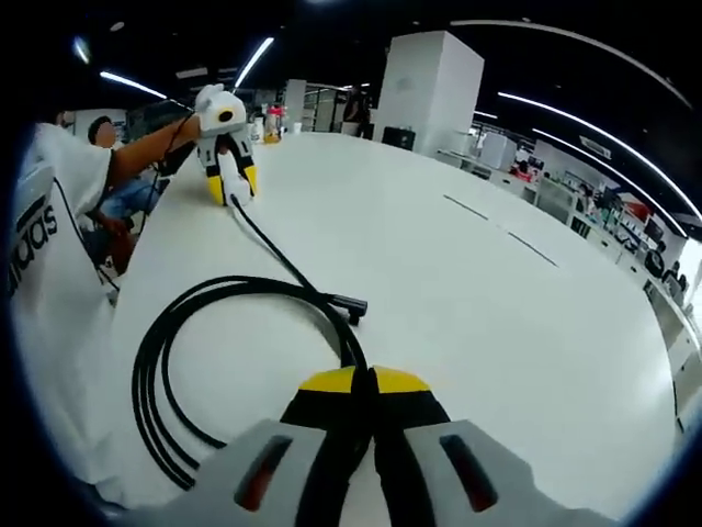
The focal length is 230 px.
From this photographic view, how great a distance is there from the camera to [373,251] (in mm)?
246

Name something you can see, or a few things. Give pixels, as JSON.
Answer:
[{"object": "shirt", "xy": [44, 242]}, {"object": "black cable", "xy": [173, 328]}]

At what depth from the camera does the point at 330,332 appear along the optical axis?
154 millimetres

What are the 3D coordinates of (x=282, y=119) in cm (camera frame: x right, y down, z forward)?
(-38.9, -71.4, 88.9)

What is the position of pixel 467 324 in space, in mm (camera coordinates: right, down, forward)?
(87, 47, 177)

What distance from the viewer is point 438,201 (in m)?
0.454

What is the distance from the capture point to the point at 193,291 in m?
0.151

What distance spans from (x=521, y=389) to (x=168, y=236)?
1.287 ft

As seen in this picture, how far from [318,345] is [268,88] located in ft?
26.201

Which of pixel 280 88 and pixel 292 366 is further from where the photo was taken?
pixel 280 88

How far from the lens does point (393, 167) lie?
70.4 centimetres

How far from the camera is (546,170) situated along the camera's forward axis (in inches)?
162.86

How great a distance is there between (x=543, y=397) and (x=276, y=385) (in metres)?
0.191

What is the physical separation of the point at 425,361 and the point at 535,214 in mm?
801

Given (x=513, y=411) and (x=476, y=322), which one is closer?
(x=513, y=411)

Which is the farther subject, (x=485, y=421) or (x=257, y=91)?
(x=257, y=91)

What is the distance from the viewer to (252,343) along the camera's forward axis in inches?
5.25

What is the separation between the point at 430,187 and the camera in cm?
55.2
